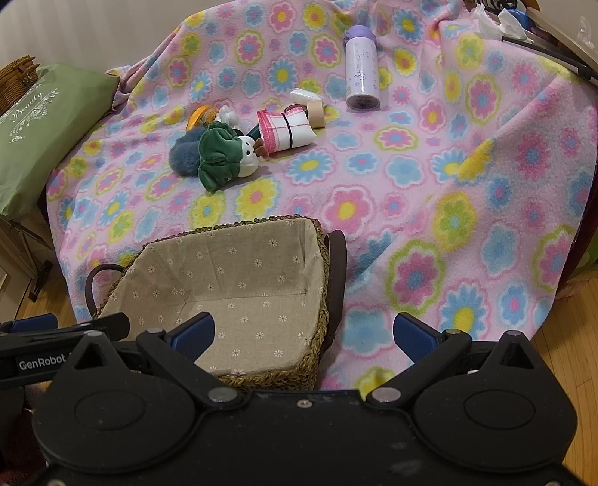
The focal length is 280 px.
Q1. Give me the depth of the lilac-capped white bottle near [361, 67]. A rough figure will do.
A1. 42 centimeters

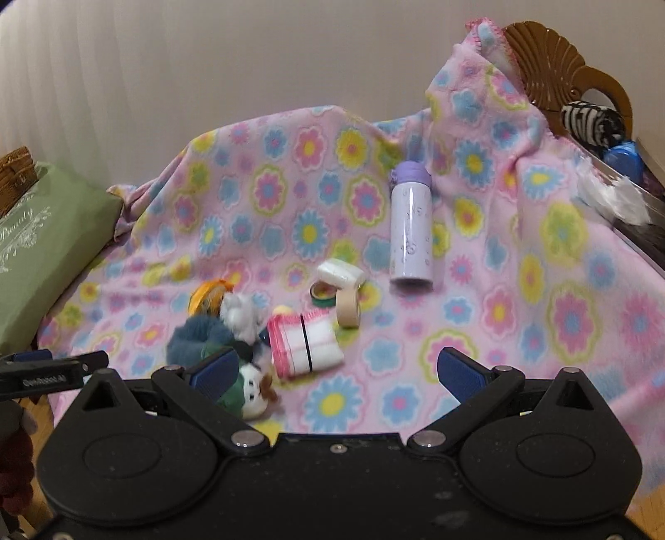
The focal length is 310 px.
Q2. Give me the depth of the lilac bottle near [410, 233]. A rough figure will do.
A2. 41 centimeters

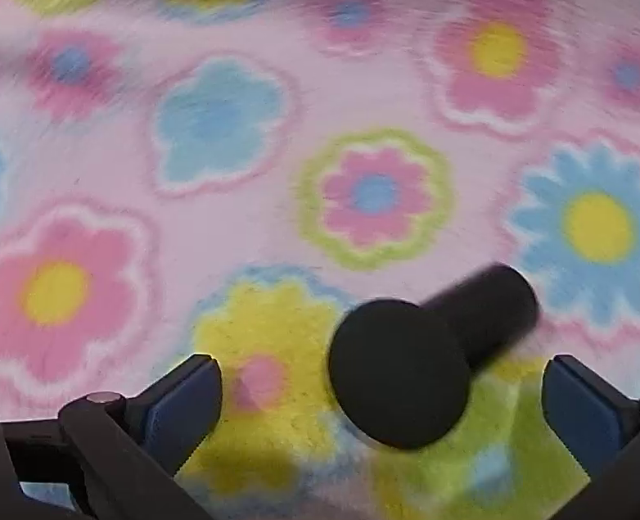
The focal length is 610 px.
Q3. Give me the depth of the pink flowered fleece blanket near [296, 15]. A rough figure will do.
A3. 22 centimeters

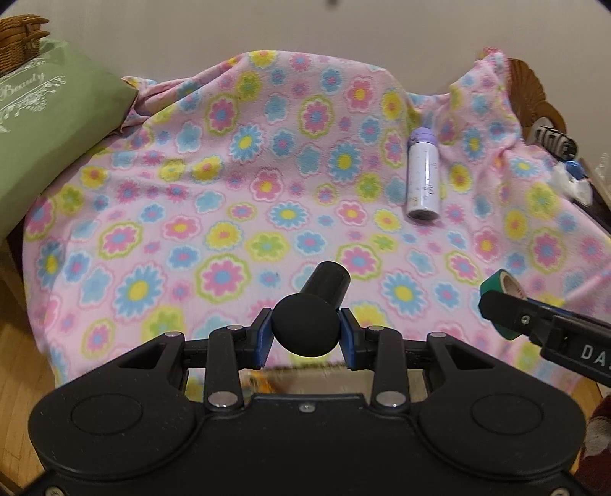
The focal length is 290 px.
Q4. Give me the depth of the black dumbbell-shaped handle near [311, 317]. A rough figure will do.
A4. 13 centimeters

